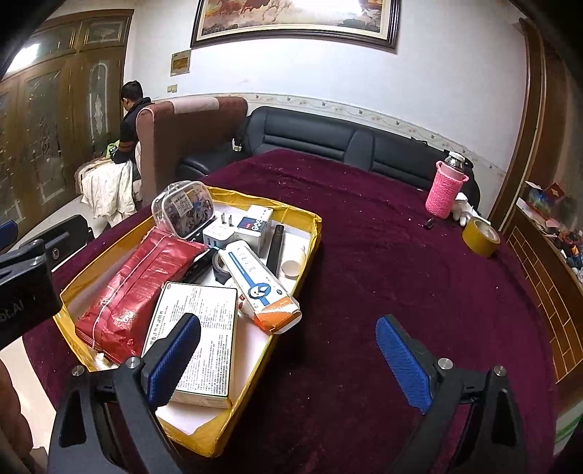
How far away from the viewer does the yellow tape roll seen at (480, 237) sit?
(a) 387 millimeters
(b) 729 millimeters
(a)

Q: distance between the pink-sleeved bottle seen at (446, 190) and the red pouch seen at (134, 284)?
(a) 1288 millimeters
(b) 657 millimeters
(b)

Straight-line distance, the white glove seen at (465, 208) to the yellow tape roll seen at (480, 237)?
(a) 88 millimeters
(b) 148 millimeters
(b)

